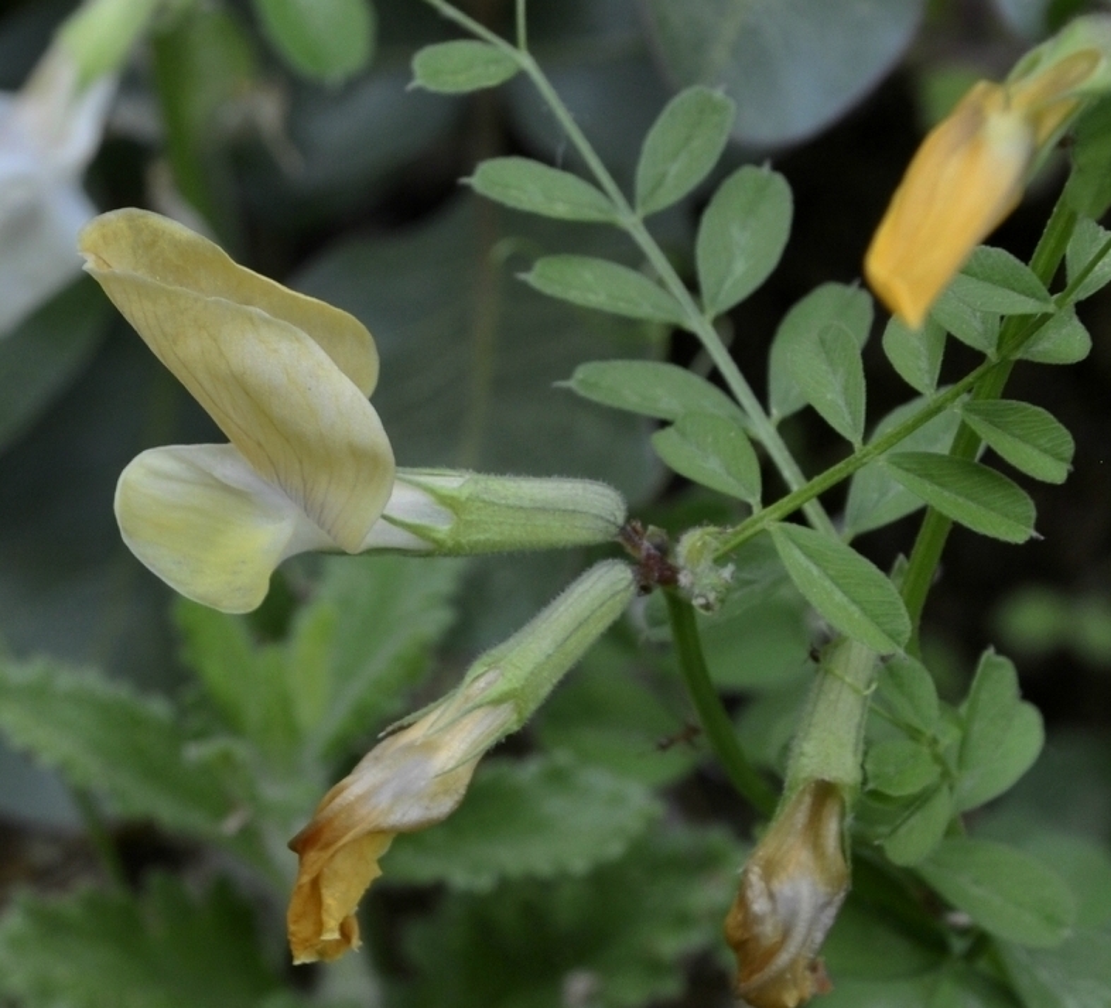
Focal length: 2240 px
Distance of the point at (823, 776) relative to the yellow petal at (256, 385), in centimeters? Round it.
3 cm
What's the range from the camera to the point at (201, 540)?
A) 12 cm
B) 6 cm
A)
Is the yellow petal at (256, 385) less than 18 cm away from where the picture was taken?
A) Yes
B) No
A)
